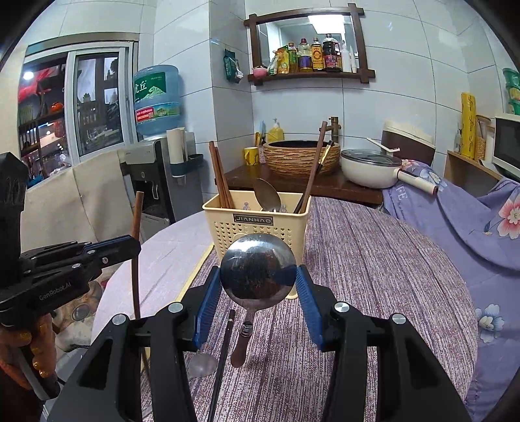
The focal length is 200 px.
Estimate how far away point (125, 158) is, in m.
0.91
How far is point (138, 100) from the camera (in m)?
0.75
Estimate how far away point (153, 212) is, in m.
1.04
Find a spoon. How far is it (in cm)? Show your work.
Location: (266, 194)
Edge pixels: (257, 200), (276, 190)
Apparent size = √((276 − 257)² + (200 − 190)²) = 21 px
Actual size ≈ 3.2 cm
Depth = focal length × actual size / apparent size = 200 × 3.2 / 21 = 30.5 cm
